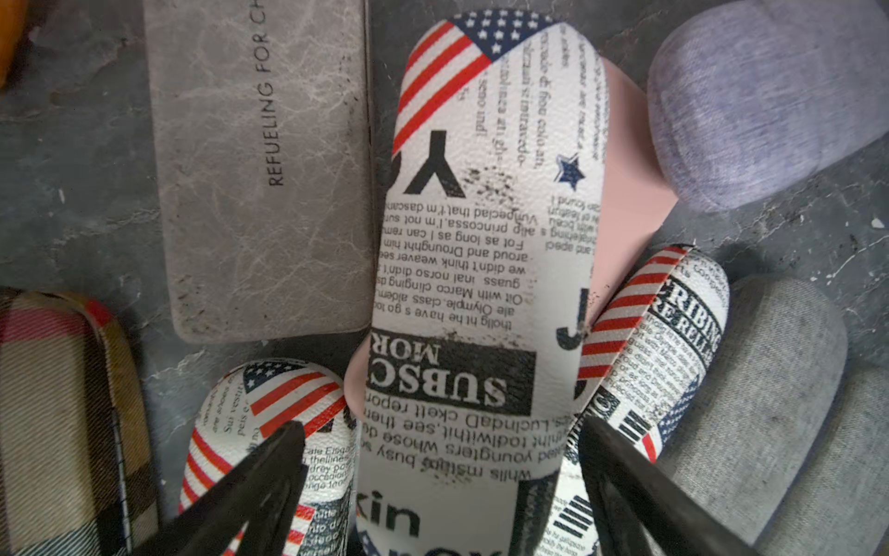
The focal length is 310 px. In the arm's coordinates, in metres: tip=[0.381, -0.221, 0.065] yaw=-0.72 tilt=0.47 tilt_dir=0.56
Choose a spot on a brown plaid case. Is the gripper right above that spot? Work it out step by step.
Brown plaid case: pixel (78, 496)
Spot straight below the gripper: (443, 441)
Error right in the image ~ -0.118 m
Error up in the image ~ -0.021 m
Image right, in the arm's axes = (cos(yaw), sin(yaw)) = (cos(-0.72), sin(-0.72)) = (0.752, -0.659)
Image up, in the arm's axes = (-sin(yaw), cos(yaw)) = (0.659, 0.752)
Move = error right * image right + error up * image up = -0.118 * (0.752, -0.659) + (-0.021) * (0.659, 0.752) = (-0.103, 0.062) m
Target = tip + move = (0.381, -0.221) + (-0.103, 0.062) = (0.278, -0.159) m
Length of the move = sqrt((-0.103)**2 + 0.062**2) = 0.120 m
Lined up (within 0.02 m)? 0.120 >= 0.02, so no
